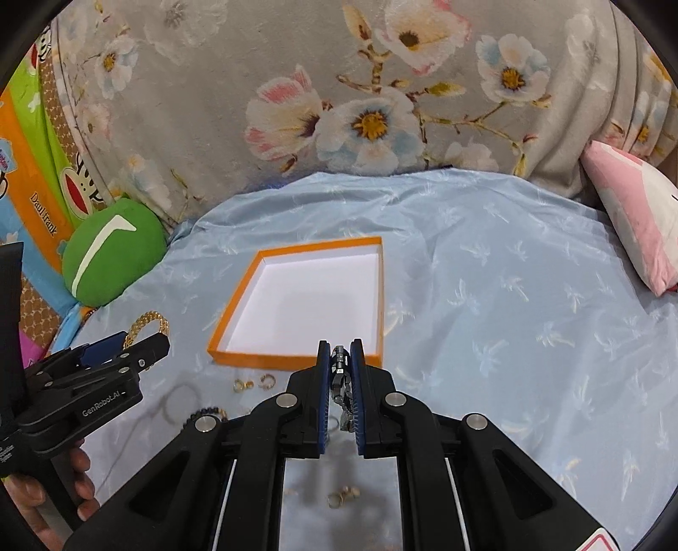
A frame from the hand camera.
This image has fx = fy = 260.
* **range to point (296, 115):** 42.9 cm.
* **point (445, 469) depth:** 4.9 cm.
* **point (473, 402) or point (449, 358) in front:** Point (473, 402).
